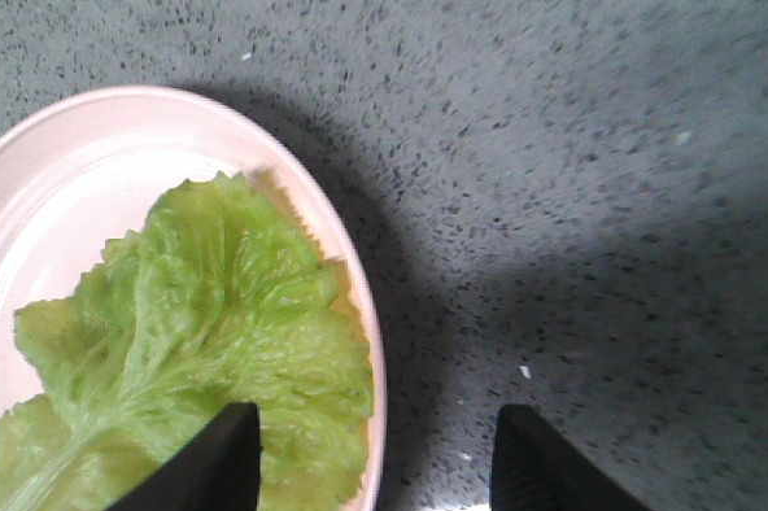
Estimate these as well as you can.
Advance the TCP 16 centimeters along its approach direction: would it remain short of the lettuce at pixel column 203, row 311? no
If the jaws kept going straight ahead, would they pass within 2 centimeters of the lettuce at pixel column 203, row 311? no
